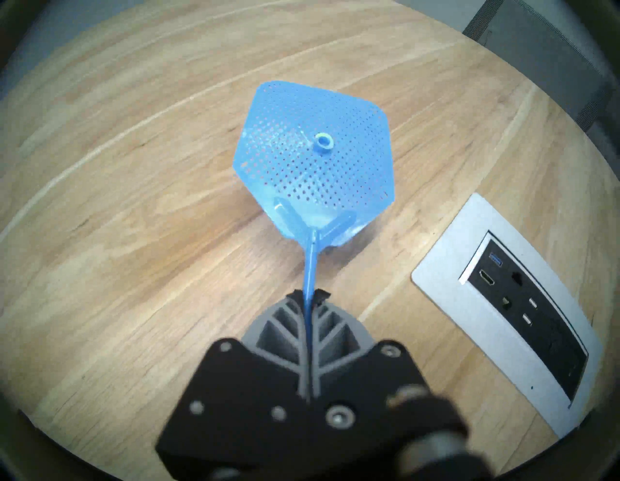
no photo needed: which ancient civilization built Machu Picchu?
The Inca built Machu Picchu in the 15th century.

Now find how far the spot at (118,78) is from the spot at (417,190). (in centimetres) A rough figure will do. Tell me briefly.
Approximately 38 cm.

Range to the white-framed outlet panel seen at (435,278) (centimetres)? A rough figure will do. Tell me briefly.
17 cm.

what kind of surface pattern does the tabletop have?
Light wood grain

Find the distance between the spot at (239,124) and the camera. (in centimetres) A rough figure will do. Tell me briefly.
22 cm from the camera.

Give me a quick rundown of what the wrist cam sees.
A black and grey gripper is holding a blue perforated paddle, which looks like a fly swatter, over a wooden tabletop. To the right, a pale-framed panel with black ports is set into the table. The image has a wide fisheye look with dark corners.

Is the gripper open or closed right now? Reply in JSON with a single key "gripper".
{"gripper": "closed"}

